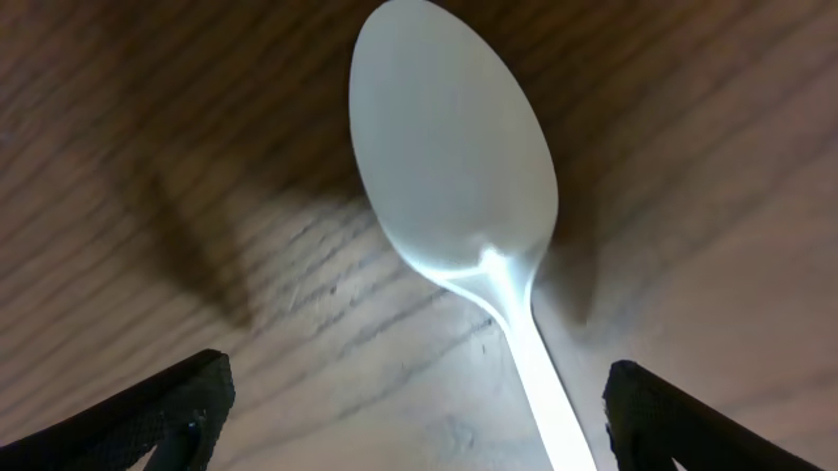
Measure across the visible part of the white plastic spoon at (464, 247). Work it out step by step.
True size ≈ 3.3 cm
Edge pixels: (414, 269), (557, 207)
Size in the image = √((557 - 414)² + (269 - 207)²) = 156 px
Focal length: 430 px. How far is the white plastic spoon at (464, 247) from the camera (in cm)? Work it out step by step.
Depth = focal length × true size / size in the image = 430 × 3.3 / 156 = 9.1 cm
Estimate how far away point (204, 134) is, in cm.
8.5
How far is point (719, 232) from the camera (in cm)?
9.5
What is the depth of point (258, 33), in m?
0.078
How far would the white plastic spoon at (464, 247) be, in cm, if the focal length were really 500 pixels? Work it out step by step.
Depth = focal length × true size / size in the image = 500 × 3.3 / 156 = 10.6 cm
